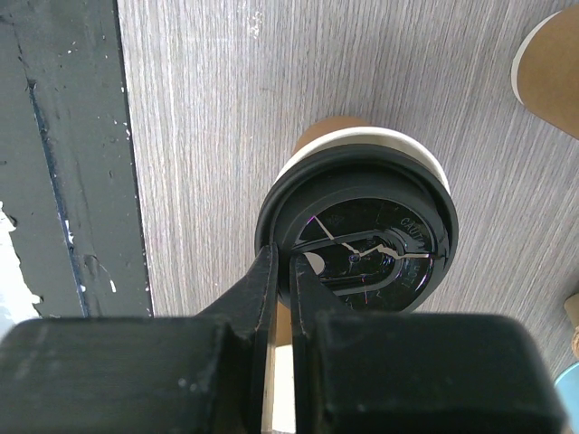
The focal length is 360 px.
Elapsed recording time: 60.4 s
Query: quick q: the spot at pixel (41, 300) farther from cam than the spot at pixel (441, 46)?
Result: yes
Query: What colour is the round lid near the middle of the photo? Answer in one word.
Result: Black
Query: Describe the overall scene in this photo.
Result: A dark gripper reaches in from the bottom edge over a light, wood-grained surface, with its fingertips at a round black lid on what looks like a brown and white cup. Another brown object with a white edge is at the top right, and part of something light blue shows at the lower right. A dark, scuffed strip runs down the left side.
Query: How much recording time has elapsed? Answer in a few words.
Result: 60.4 seconds
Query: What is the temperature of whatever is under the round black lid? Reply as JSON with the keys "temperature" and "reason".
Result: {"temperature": null, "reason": "A photo can't show how hot or cold something is."}
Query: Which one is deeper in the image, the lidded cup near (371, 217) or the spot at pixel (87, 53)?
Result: Farther: the spot at pixel (87, 53)
